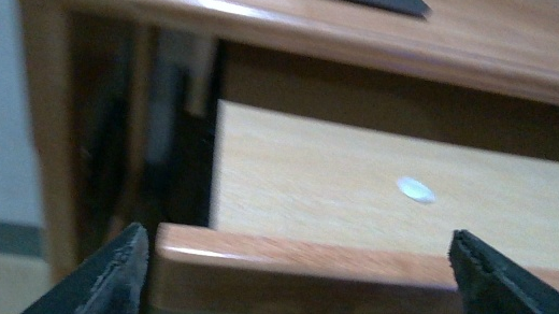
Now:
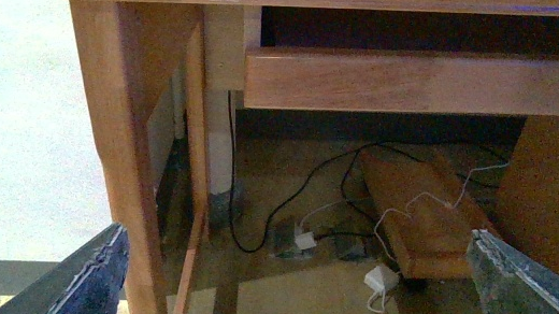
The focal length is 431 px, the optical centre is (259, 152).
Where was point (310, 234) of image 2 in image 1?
hidden
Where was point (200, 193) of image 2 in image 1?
[135, 161]
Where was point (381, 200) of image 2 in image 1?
hidden
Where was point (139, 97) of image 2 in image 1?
[81, 93]
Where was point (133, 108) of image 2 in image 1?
[74, 105]
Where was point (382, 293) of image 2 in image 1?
hidden
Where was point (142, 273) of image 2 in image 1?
[65, 257]
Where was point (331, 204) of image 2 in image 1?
hidden
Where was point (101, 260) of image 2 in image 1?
on the gripper
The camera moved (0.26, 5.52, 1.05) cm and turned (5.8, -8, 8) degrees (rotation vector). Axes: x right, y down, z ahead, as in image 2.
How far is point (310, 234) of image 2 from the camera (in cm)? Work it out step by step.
Match in image 1: hidden, so can't triangulate
Depth: about 106.7 cm
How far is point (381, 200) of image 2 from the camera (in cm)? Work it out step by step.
Match in image 1: hidden, so can't triangulate
Depth: about 113.0 cm
